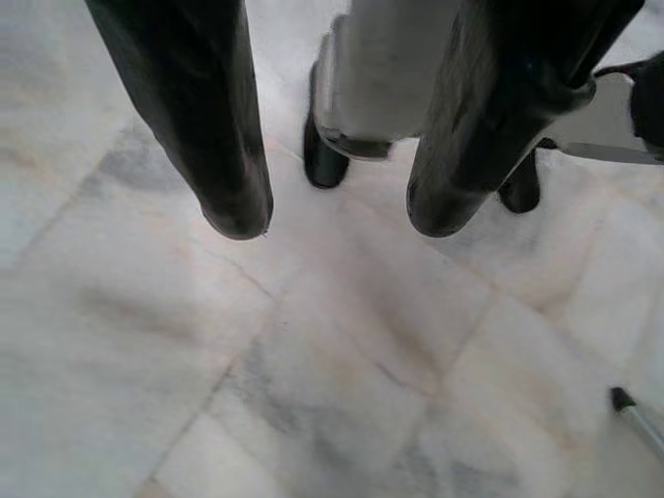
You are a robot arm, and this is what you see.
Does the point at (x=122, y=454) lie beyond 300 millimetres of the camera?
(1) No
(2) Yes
2
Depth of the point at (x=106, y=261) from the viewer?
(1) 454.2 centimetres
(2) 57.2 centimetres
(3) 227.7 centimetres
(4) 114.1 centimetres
2
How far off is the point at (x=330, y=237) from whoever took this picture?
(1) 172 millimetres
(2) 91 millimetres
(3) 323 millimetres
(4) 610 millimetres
4
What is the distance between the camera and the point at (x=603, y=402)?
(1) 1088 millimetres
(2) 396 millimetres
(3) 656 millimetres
3
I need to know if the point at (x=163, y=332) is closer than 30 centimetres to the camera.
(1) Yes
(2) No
2
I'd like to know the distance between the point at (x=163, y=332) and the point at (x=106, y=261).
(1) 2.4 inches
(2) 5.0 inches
2
